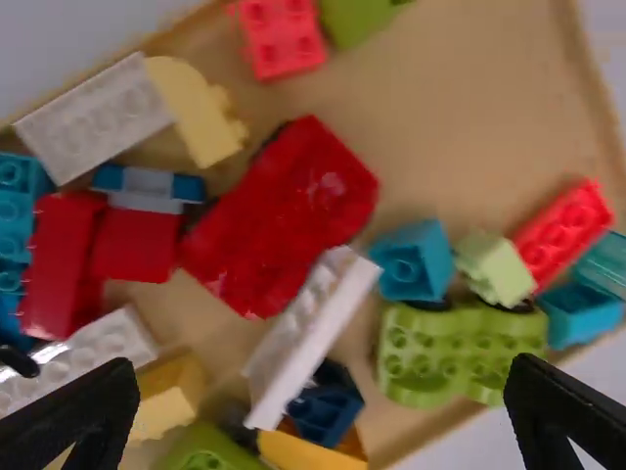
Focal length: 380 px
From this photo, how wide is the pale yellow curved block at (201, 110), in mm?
25 mm
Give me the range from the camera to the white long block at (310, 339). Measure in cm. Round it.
19 cm or so.
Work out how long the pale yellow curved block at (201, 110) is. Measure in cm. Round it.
My estimate is 5 cm.
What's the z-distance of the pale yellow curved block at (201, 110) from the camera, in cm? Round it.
Looks like 16 cm.
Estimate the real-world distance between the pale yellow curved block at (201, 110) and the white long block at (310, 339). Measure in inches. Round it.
I get 5 in.
